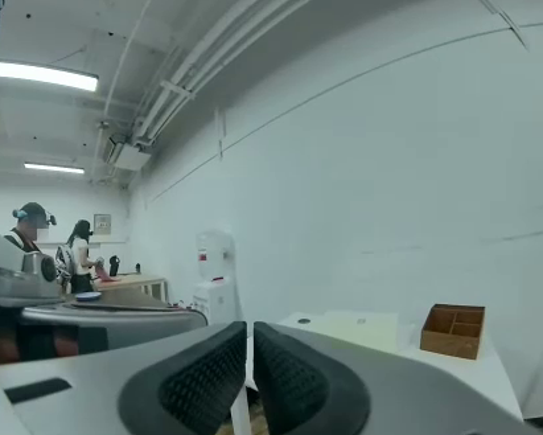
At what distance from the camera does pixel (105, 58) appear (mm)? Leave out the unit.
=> 1637
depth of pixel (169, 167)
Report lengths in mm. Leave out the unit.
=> 2855
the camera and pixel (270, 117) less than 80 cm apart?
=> nope
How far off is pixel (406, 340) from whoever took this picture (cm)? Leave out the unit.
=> 66.6
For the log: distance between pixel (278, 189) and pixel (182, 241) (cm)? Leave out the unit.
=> 163.7
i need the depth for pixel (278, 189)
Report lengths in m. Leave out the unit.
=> 1.486
